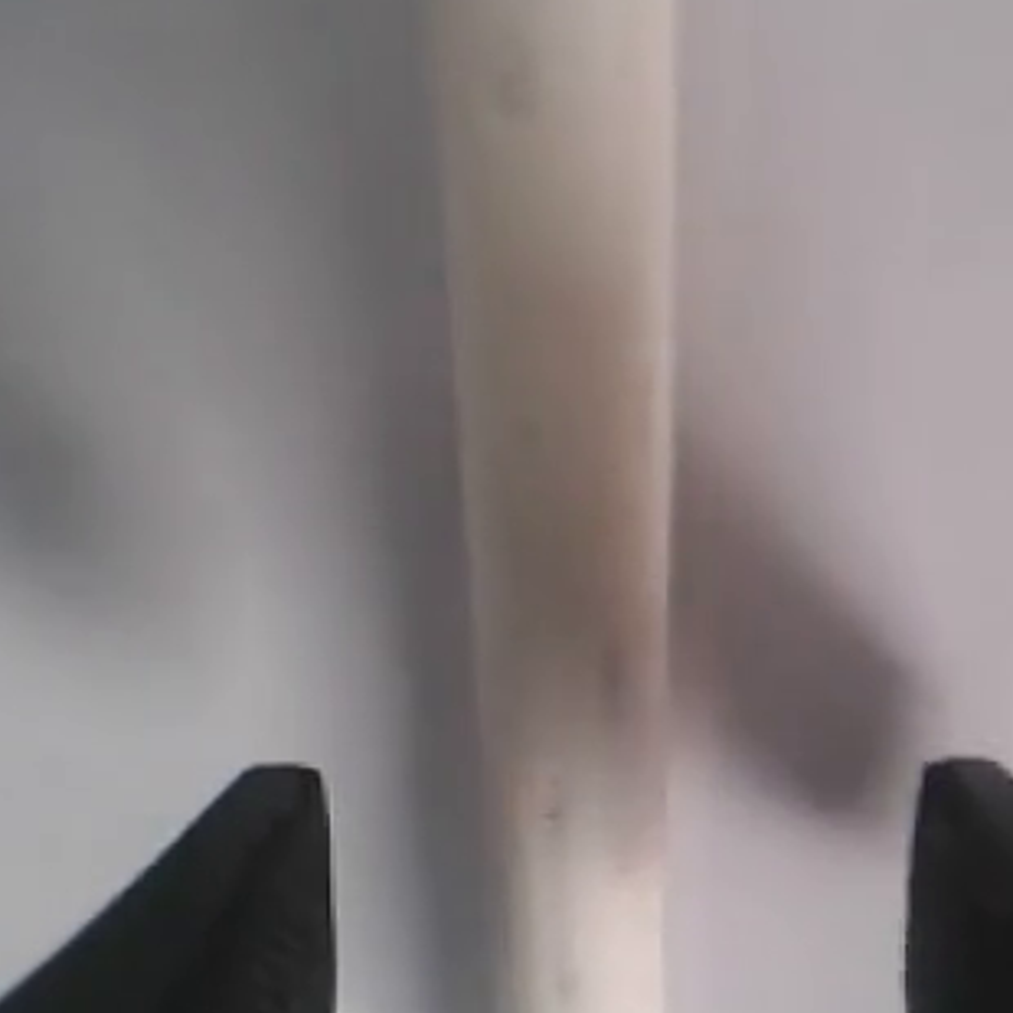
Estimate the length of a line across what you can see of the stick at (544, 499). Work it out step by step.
True size ≈ 1.5 cm
Endpoints: (465, 499), (671, 499)
Apparent size = 671 − 465 = 206 px
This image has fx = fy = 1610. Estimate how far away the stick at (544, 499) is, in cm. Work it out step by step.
Distance from the camera = focal length × true size / apparent size = 1610 × 1.5 / 206 = 11.7 cm
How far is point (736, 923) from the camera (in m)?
0.14
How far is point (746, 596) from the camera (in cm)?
12.2
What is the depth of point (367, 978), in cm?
15.0
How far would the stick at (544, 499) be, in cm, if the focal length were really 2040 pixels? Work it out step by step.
Distance from the camera = focal length × true size / apparent size = 2040 × 1.5 / 206 = 14.9 cm
